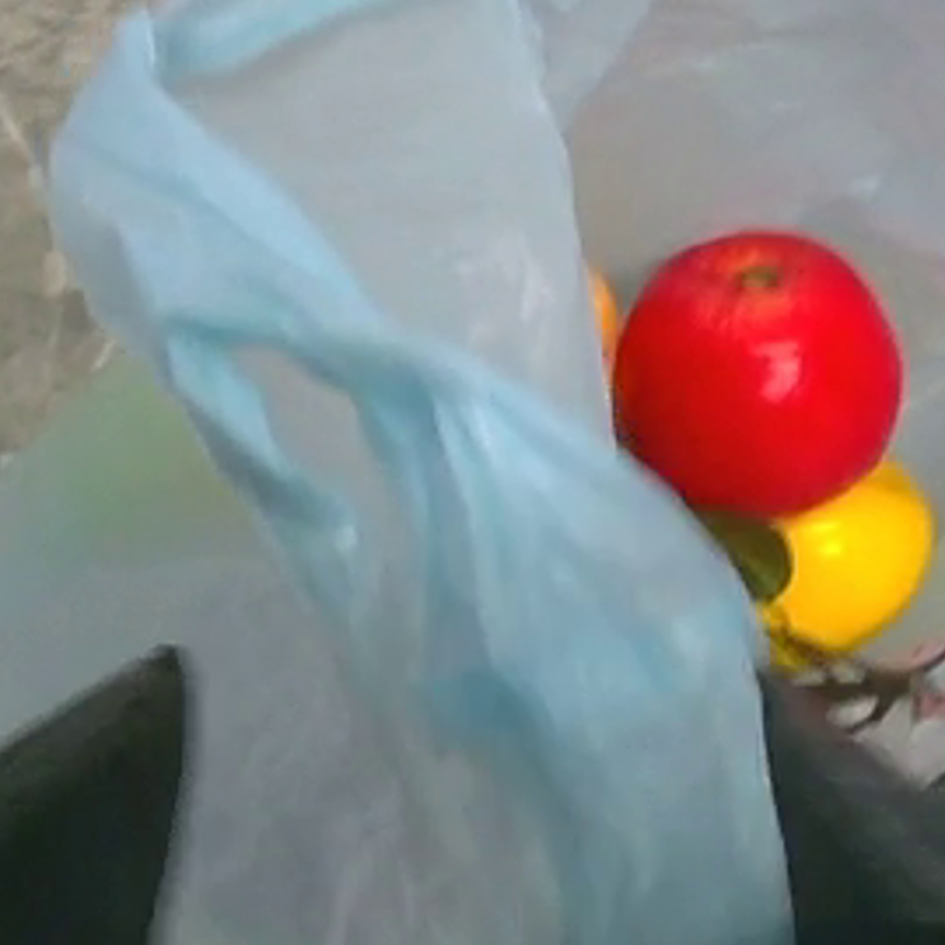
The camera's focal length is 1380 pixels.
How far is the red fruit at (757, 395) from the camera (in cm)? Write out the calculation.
Physical span ≈ 7.6 cm
Edge pixels: (757, 232), (757, 516)
Apparent span = 516 − 232 = 284 px
Depth = focal length × physical span / apparent span = 1380 × 7.6 / 284 = 36.9 cm
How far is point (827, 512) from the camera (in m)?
0.39
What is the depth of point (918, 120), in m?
0.30
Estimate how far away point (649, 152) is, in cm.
33.8
